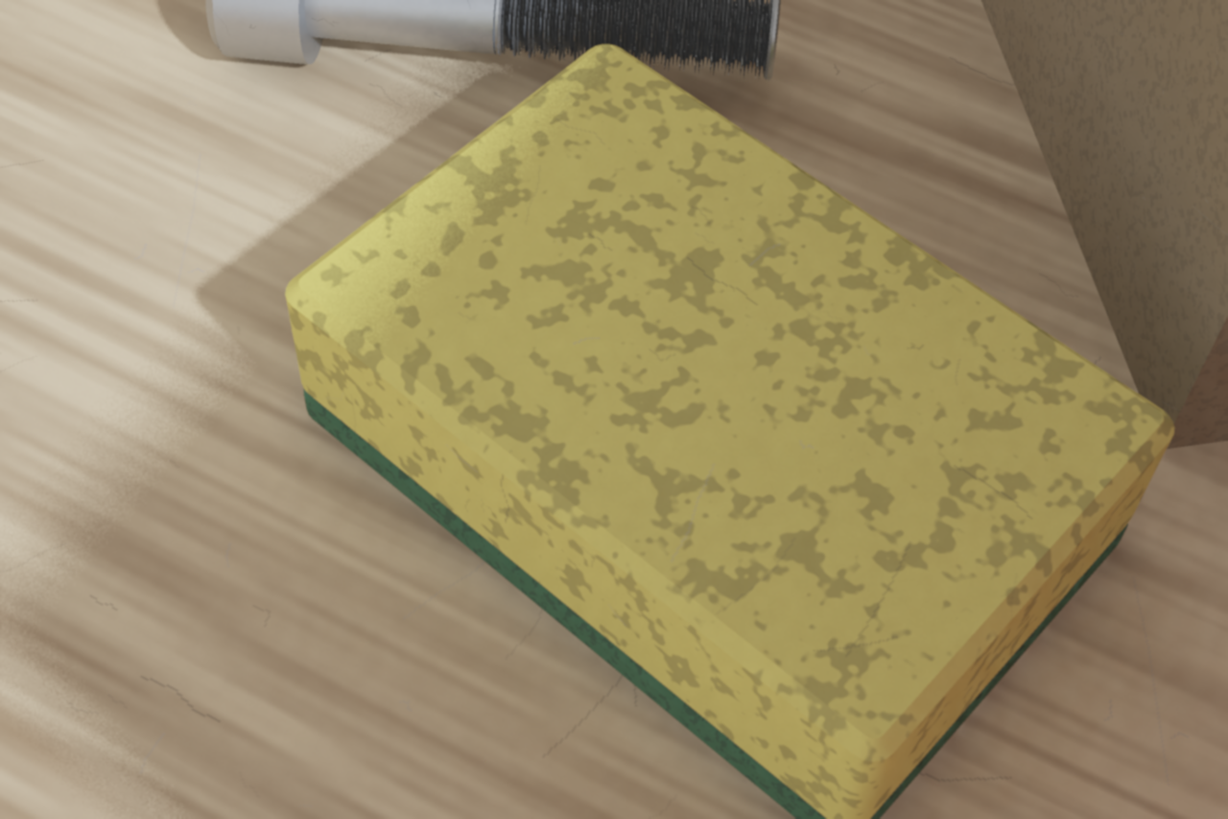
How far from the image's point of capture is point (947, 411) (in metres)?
0.251

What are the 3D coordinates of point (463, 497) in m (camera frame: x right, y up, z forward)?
(-0.021, -0.012, 0.260)

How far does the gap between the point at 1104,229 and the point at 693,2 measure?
0.077 meters

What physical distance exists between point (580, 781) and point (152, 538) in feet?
0.236

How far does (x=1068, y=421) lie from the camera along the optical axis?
0.822ft

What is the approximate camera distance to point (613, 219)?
0.878 feet

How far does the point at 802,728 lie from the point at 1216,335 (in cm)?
8.4

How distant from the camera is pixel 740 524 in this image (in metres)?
0.240

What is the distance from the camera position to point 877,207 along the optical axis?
31.1 cm

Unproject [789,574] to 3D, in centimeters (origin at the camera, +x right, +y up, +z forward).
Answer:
(2.2, -2.1, 23.6)

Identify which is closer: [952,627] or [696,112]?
[952,627]

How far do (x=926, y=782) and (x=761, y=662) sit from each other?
39 mm

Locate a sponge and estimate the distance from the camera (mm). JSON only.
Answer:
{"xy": [724, 428], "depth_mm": 248}

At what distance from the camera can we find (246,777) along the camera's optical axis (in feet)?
0.825

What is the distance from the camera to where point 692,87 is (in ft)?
1.067

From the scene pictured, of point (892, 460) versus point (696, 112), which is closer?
point (892, 460)

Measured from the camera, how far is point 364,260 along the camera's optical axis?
26.2 centimetres

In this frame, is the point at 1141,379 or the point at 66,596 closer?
the point at 66,596
